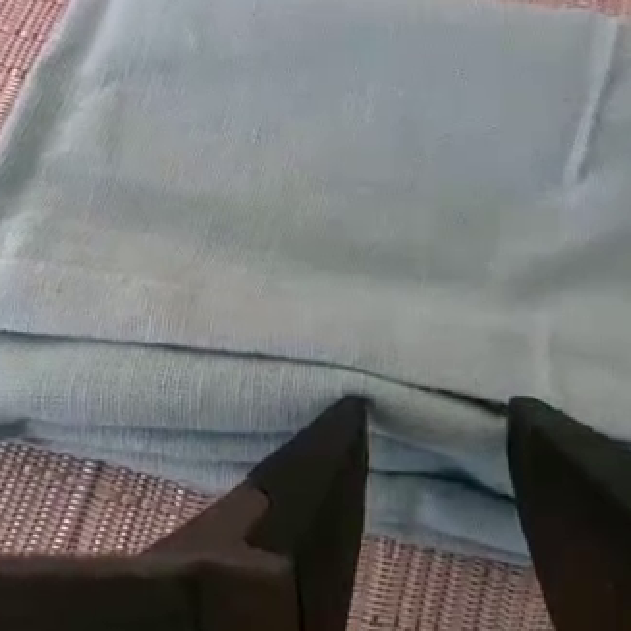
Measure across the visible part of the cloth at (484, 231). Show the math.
Physical size: about 12.1 cm
Opposite edges: (434, 544), (521, 7)
Size in pixels = sqrt((521 - 434)^2 + (544 - 7)^2) = 544 px
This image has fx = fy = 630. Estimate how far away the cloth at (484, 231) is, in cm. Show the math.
Depth = focal length * physical size / size in pixels = 630 * 12.1 / 544 = 14.0 cm
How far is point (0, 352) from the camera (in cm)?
11.7
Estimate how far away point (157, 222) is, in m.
0.134
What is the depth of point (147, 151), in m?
0.139
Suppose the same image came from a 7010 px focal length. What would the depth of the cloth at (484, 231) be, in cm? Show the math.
Depth = focal length * physical size / size in pixels = 7010 * 12.1 / 544 = 155.9 cm
